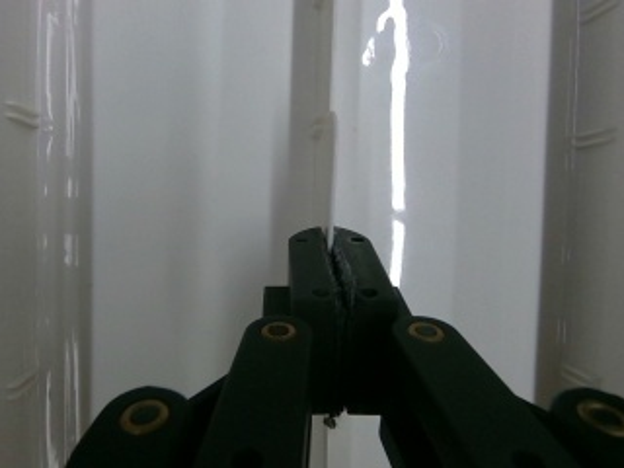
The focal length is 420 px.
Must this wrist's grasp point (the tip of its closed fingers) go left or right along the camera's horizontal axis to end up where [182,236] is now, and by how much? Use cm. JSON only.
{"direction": "left", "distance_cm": 6.1}

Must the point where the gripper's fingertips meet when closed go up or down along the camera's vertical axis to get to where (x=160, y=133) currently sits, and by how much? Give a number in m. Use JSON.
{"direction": "up", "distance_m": 0.051}

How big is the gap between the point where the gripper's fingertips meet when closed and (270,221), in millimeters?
82

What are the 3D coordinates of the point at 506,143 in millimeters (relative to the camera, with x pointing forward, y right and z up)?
(213, 95, 45)

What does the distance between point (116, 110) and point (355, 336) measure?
0.492 ft

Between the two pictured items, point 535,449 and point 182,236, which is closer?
point 535,449

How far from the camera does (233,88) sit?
0.18m

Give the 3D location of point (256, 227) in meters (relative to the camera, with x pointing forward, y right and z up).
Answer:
(0.191, -0.025, 0.003)

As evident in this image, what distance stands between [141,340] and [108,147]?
0.281ft

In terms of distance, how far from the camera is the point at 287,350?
7.0cm

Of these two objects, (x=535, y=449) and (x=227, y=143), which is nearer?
(x=535, y=449)

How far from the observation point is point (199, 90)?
0.18 m

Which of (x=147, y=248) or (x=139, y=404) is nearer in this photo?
(x=139, y=404)

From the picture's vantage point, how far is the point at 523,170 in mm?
216

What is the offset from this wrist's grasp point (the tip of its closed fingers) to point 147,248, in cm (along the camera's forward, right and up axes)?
(6.8, -7.6, 0.1)

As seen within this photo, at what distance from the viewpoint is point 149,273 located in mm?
183

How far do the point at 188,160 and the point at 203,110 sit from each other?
0.02 meters

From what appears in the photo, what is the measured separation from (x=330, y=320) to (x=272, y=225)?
0.370ft

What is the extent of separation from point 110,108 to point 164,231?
0.188 ft

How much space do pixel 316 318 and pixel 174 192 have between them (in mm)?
122

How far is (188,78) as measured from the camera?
181 mm

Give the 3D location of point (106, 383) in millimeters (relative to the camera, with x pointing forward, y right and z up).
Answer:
(182, -91, -66)

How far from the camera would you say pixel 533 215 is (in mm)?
218

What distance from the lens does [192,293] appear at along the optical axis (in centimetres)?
18.7

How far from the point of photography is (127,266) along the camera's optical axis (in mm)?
181
